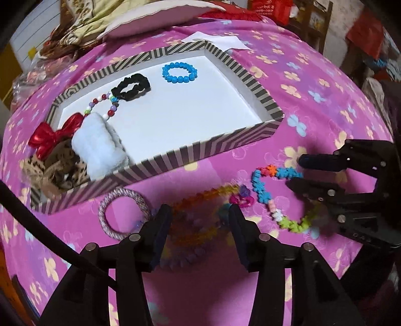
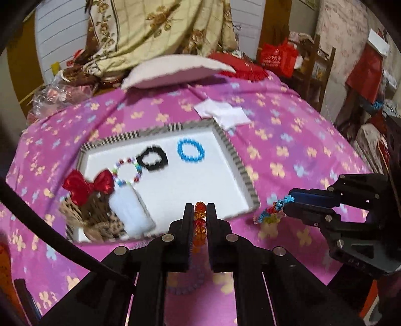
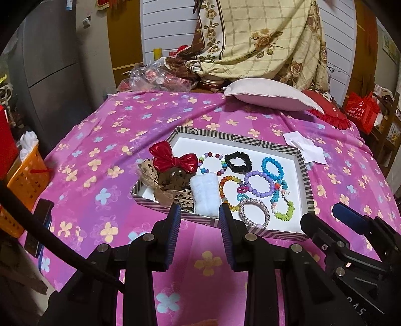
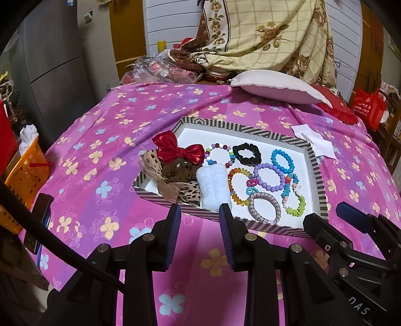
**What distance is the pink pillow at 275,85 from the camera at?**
43 cm

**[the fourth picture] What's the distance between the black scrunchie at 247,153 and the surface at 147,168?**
21 cm

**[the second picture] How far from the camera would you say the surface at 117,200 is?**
21 cm

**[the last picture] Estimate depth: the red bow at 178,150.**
29 cm

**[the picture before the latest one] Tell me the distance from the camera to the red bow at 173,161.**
31 cm

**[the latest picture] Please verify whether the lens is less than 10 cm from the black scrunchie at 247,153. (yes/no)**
No

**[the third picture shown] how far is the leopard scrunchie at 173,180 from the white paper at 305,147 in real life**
37 cm

